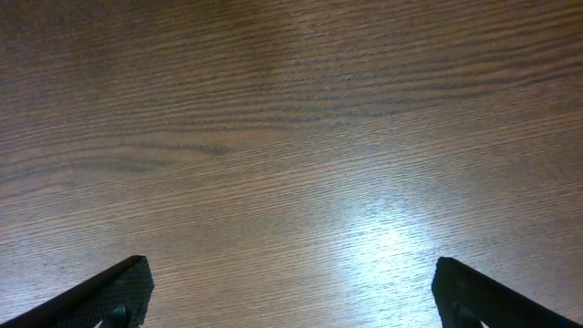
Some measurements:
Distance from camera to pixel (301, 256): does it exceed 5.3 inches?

yes

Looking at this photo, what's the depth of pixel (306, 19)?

The camera is 6.5 inches from pixel (306, 19).

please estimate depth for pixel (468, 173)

The depth is 7.7 inches.

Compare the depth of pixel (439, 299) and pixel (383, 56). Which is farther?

Pixel (383, 56) lies farther out.

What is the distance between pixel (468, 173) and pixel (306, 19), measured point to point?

Estimated: 5.7 inches.

